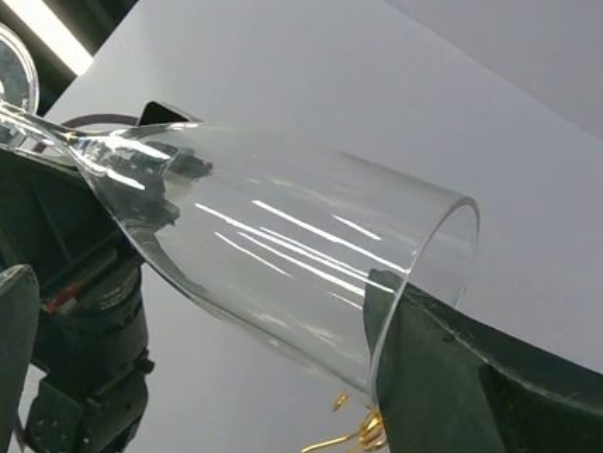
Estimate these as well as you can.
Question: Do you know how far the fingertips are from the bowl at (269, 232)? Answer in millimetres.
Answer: About 20 millimetres

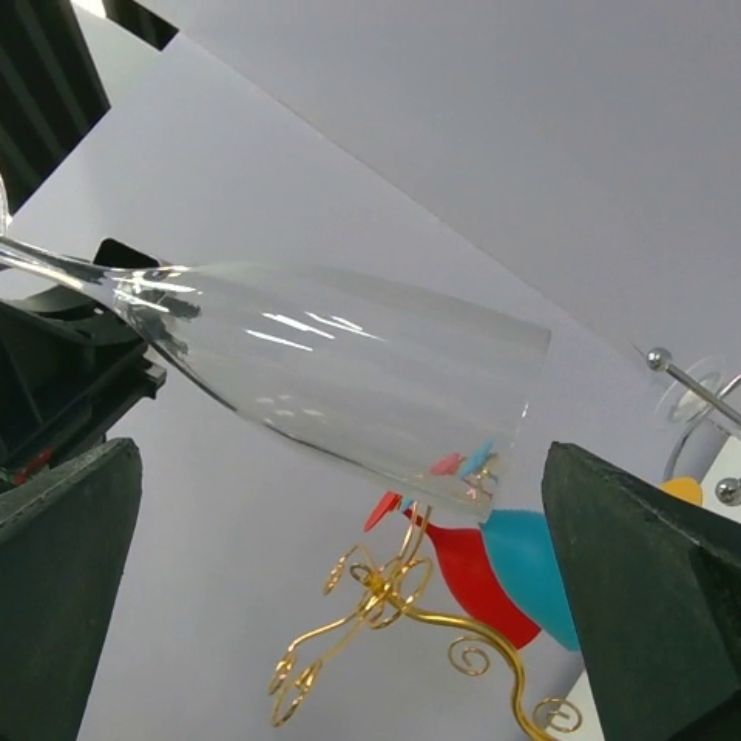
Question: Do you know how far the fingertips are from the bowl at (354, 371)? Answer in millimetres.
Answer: About 27 millimetres

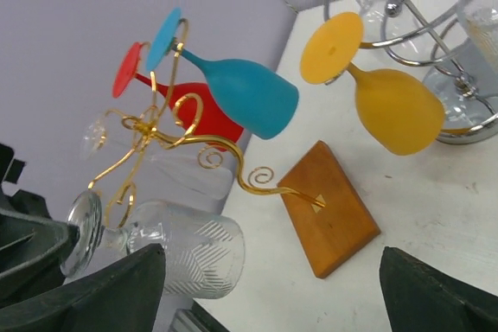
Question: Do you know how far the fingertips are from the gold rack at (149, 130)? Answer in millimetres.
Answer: About 324 millimetres

